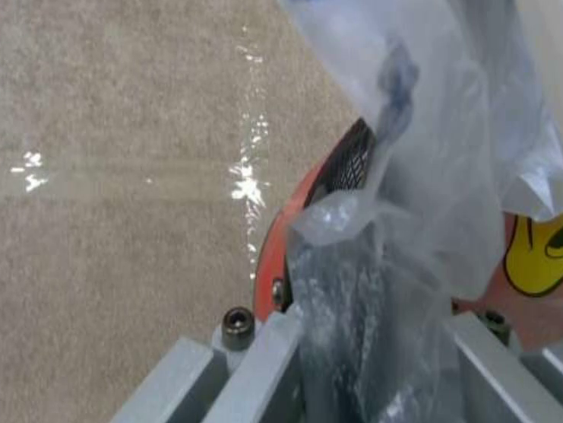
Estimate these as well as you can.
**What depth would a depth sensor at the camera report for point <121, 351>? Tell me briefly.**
The distance from the camera to point <121, 351> is 390 millimeters.

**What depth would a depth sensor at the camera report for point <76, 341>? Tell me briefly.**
The distance from the camera to point <76, 341> is 382 millimeters.

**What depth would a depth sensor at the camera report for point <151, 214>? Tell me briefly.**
The distance from the camera to point <151, 214> is 443 millimeters.

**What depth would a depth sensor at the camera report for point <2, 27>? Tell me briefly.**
The distance from the camera to point <2, 27> is 471 millimeters.

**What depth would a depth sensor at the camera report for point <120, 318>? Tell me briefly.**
The distance from the camera to point <120, 318> is 399 millimeters.

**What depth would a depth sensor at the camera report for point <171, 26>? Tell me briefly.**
The distance from the camera to point <171, 26> is 539 millimeters.

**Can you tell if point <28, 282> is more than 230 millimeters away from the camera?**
yes

